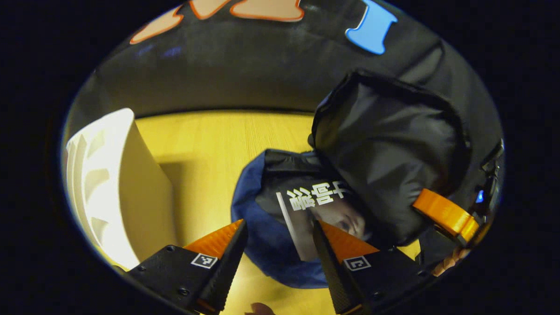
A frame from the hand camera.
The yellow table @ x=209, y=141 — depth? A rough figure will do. 0.37 m
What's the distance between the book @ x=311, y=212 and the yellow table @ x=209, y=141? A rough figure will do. 0.32 m
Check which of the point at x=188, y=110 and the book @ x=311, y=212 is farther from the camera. the point at x=188, y=110
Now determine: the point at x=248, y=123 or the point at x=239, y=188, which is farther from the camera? the point at x=248, y=123
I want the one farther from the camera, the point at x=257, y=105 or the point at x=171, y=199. the point at x=257, y=105
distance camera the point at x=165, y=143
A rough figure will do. 0.33 m
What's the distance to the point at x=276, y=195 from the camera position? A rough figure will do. 0.26 m
